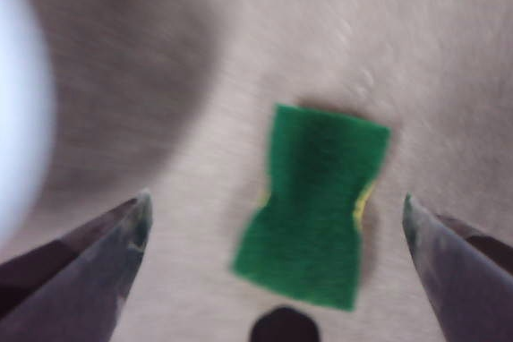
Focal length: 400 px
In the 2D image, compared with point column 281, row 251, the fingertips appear higher.
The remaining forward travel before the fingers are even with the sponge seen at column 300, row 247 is 5.7 centimeters.
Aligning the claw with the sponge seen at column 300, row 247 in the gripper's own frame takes 1.2 centimeters right and 6.2 centimeters down.
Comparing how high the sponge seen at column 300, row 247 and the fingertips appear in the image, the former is lower.
